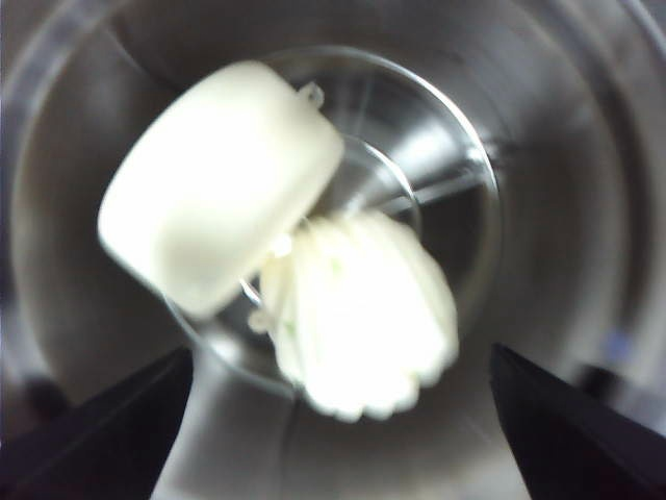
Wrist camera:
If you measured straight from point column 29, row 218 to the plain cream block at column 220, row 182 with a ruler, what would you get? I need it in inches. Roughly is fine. 3
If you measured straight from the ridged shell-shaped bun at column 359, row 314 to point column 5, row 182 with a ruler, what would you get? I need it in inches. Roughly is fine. 5
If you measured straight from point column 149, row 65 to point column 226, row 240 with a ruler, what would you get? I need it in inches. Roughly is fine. 3
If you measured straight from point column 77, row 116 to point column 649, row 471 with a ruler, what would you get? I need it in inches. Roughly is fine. 7
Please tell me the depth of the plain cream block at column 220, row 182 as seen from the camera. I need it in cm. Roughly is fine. 14
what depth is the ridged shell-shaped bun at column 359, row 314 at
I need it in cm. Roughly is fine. 15
